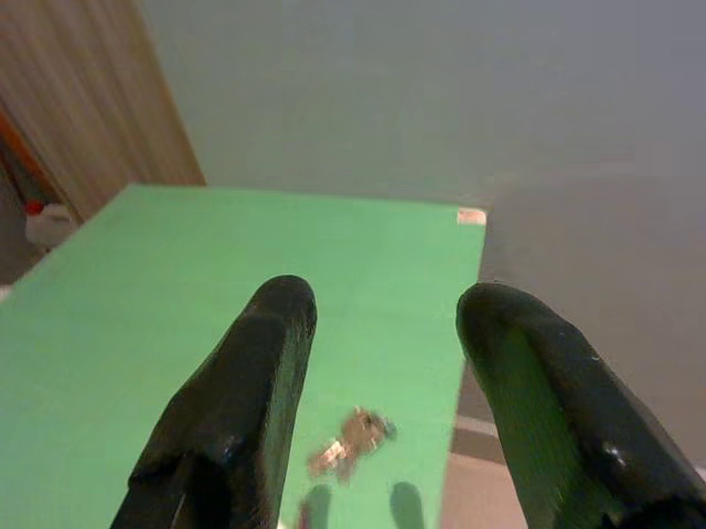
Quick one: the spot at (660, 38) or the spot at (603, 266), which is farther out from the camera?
the spot at (603, 266)
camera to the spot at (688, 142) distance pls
36.8 centimeters
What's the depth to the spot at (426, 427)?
32.5 centimeters
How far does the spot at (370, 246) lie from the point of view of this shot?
46.4 centimeters
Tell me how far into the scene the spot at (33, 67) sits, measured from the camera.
73.7 centimeters
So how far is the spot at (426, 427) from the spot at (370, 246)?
19.8 centimeters
